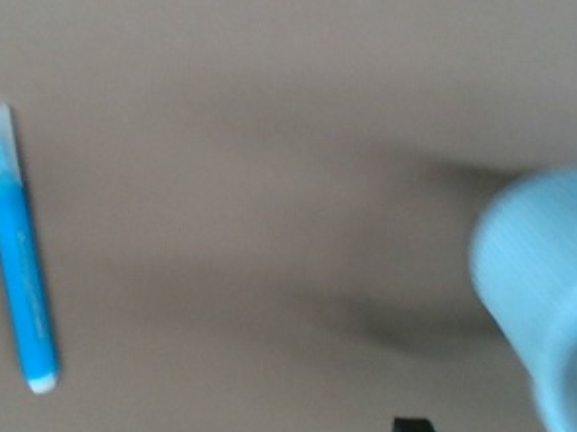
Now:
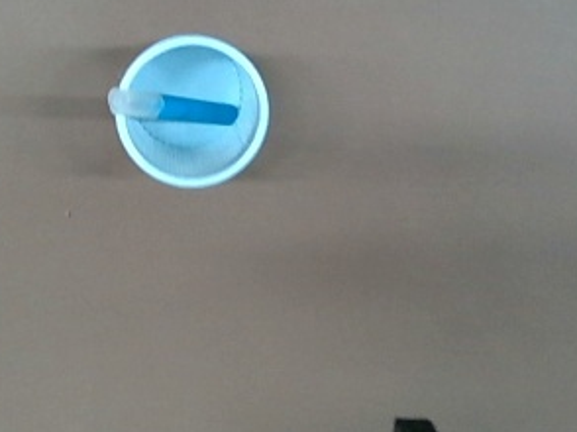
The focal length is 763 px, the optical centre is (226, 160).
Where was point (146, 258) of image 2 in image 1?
out of view
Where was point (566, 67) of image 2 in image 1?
out of view
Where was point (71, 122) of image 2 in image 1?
[379, 262]
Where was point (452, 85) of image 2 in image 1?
out of view
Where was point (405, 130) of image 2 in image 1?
out of view
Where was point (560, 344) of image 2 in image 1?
out of view
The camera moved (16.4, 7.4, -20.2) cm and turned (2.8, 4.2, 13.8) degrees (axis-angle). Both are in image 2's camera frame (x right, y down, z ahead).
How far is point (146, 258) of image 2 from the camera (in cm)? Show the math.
Same point in image 1: out of view, so can't triangulate
Depth by eye ~ 56.5 cm
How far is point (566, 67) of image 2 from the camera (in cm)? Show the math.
Same point in image 1: out of view, so can't triangulate
Depth by eye ~ 56.1 cm
